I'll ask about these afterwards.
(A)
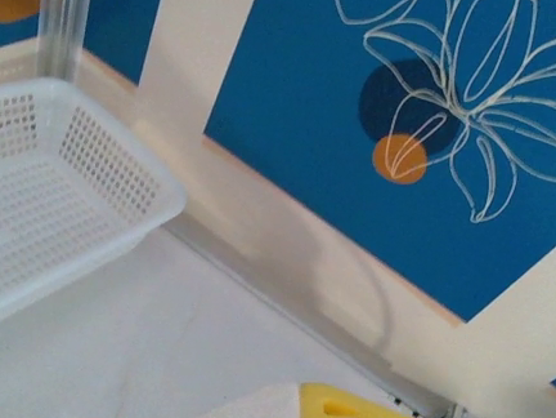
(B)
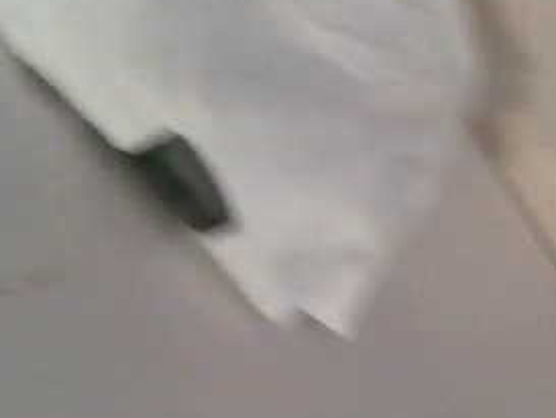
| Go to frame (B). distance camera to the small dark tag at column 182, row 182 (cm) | 25.3 |
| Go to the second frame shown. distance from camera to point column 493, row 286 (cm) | 38.7 |
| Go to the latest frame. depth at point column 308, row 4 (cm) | 27.7 |
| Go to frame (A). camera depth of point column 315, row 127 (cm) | 58.8 |
